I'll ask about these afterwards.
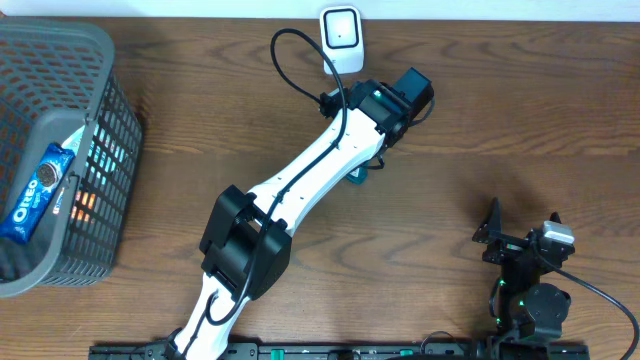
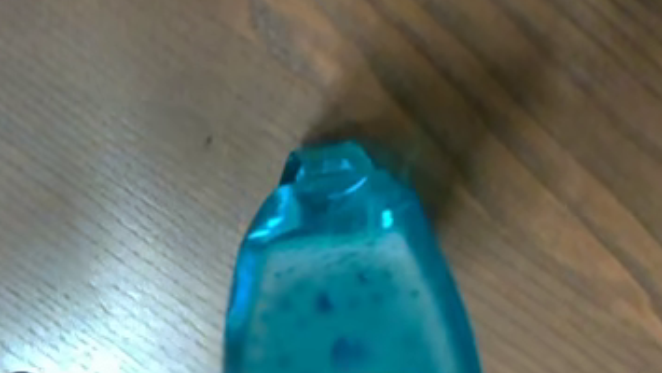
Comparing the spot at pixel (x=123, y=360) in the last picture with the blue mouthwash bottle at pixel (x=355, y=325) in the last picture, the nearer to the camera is the blue mouthwash bottle at pixel (x=355, y=325) in the last picture.
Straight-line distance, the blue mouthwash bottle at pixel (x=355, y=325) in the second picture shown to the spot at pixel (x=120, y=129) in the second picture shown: 0.12 metres.
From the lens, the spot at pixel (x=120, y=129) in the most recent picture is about 0.21 metres away.
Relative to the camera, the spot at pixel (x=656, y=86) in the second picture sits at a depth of 0.21 metres.
